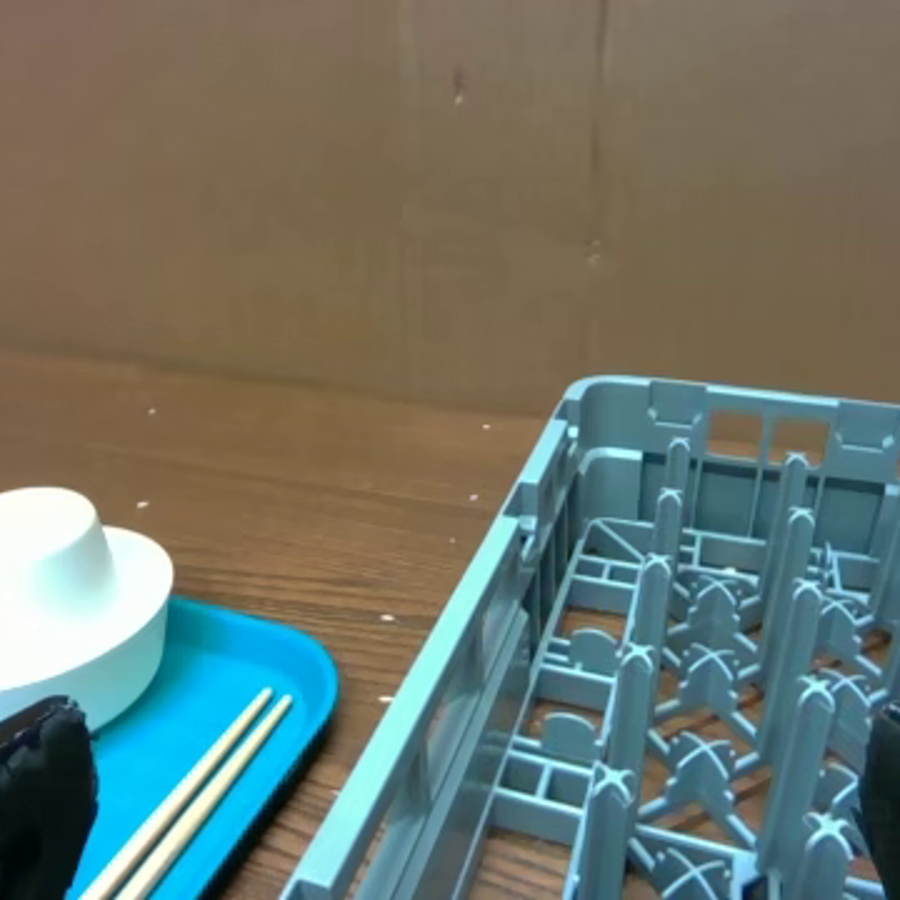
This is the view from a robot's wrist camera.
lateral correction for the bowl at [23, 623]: Left
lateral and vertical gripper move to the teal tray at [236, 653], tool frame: Left: 11.6 cm, then down: 17.9 cm
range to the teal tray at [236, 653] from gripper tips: 32.0 cm
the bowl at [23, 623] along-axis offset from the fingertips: 18.8 cm
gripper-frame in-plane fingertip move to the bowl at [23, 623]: Left: 18.0 cm, then down: 12.5 cm
